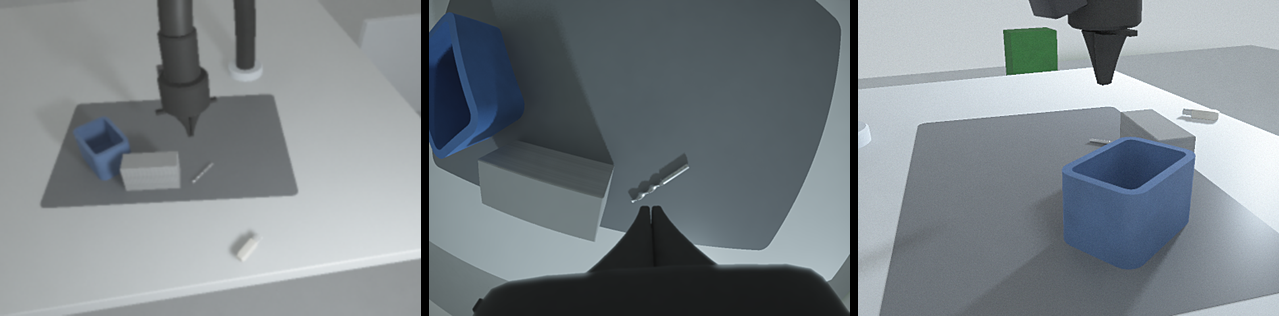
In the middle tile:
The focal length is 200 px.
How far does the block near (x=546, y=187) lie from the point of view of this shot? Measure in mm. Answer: 125
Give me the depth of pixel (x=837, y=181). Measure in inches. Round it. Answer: 8
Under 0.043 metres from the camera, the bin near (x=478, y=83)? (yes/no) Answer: no
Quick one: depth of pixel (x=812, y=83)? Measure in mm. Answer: 153
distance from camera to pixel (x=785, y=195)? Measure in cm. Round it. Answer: 19
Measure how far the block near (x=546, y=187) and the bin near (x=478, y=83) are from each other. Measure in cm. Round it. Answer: 9
